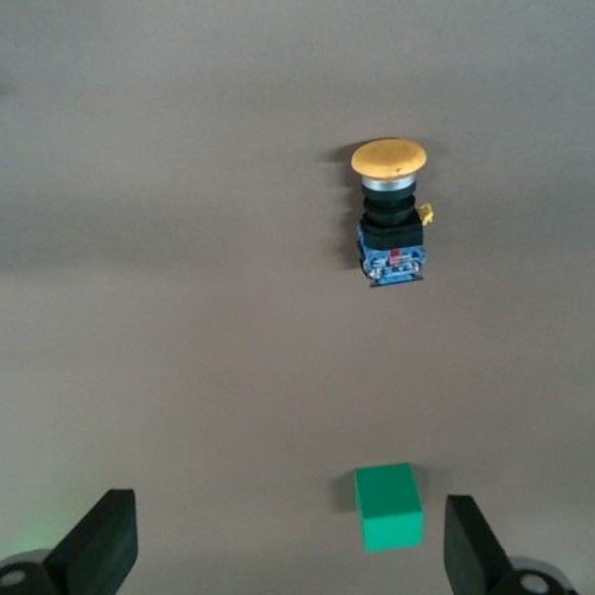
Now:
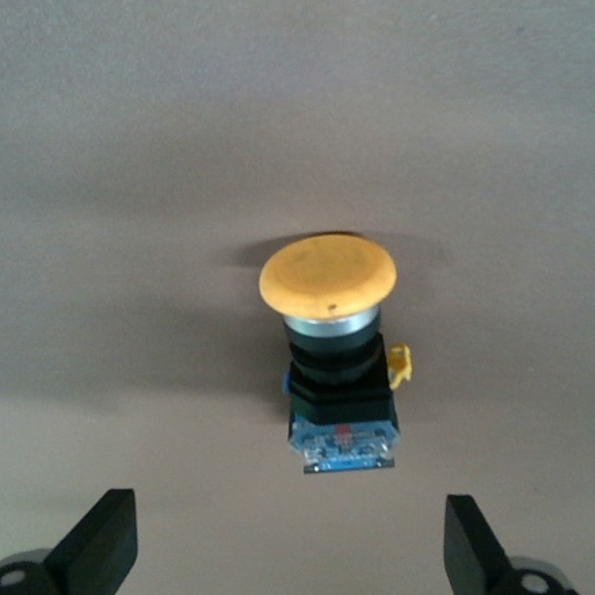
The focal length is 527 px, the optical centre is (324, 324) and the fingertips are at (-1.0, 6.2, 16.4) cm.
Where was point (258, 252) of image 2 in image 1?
[341, 153]
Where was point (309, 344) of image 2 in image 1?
[380, 197]
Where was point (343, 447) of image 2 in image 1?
[394, 266]
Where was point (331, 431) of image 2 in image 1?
[388, 255]
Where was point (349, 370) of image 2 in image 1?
[400, 213]
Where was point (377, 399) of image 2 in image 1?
[414, 230]
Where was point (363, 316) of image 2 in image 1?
[411, 178]
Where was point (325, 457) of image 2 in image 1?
[384, 274]
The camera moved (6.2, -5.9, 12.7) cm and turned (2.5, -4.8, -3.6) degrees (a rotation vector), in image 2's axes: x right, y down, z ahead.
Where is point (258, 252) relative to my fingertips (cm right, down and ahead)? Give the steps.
In image 1: (341, 153)
Lens distortion: small
Corrected for the turn = (341, 153) rotated by (-2.5, 4.8, 3.6) degrees = (395, 180)
Shift in x = 395 - 258 = 137 px
Pixels from centre = 395 - 324 = 71 px
Depth = (focal length * move right - pixels from centre * move ahead) / shift = (527 * 6.2 - 71 * 12.7) / 137 = (3267.4 - 901.7) / 137 = 2365.7 / 137 = 17.3 cm
Right of the camera = (x - centre x) * depth / focal length = (258 - 324) * 17.3 / 527 = -2.2 cm
Down from the camera = (y - centre y) * depth / focal length = (252 - 324) * 17.3 / 527 = -2.4 cm
Offset = (right, down, depth) - fingertips = (-2.2, -2.4, 17.3) - (-1.0, 6.2, 16.4) = (-1.2, -8.6, 0.9) cm
Between the fingers? no
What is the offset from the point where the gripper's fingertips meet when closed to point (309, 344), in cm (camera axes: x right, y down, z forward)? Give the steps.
In image 1: (380, 197)
Lens distortion: small
Corrected for the turn = (380, 197) rotated by (-2.5, 4.8, 3.6) degrees = (432, 225)
Shift in x = 432 - 309 = 123 px
Pixels from centre = 432 - 324 = 108 px
Depth = (focal length * move right - pixels from centre * move ahead) / shift = (527 * 6.2 - 108 * 12.7) / 123 = (3267.4 - 1371.6) / 123 = 1895.8 / 123 = 15.4 cm
Right of the camera = (x - centre x) * depth / focal length = (309 - 324) * 15.4 / 527 = -0.4 cm
Down from the camera = (y - centre y) * depth / focal length = (344 - 324) * 15.4 / 527 = 0.6 cm
Offset = (right, down, depth) - fingertips = (-0.4, 0.6, 15.4) - (-1.0, 6.2, 16.4) = (0.6, -5.6, -1.0) cm
Between the fingers? no
